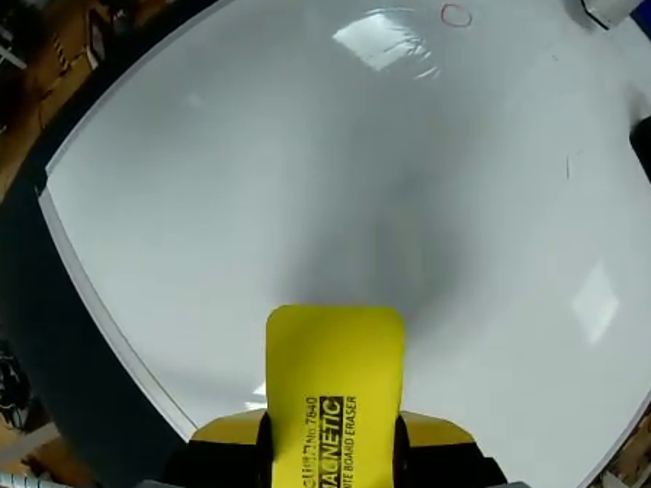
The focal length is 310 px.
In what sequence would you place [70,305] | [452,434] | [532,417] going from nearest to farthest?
[452,434] < [532,417] < [70,305]

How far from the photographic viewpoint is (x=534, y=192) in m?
0.18

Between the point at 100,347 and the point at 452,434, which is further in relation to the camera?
the point at 100,347

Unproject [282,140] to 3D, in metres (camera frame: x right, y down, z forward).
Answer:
(-0.027, -0.067, 0.188)

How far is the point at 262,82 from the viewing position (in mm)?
194

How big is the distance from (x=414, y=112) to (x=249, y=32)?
14.8cm

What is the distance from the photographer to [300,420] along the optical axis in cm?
8.6

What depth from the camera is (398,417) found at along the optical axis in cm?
8.9

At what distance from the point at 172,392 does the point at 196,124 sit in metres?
0.19

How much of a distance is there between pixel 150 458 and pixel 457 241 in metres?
0.28

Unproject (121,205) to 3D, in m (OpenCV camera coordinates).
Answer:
(-0.149, -0.033, 0.188)

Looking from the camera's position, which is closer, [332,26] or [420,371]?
[420,371]

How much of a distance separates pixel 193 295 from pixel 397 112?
17.6cm

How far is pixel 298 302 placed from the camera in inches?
6.92

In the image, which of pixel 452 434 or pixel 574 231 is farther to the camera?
pixel 574 231

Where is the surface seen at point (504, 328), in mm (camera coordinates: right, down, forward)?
(117, 52, 169)

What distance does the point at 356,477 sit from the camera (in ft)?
0.26

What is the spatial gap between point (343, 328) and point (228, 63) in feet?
0.69

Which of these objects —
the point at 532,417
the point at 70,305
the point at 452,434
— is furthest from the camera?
the point at 70,305

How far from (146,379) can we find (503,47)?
388 millimetres

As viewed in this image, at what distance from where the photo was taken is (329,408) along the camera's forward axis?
0.09m

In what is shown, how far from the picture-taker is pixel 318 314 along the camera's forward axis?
9.7 centimetres

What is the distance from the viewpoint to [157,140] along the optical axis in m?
0.19
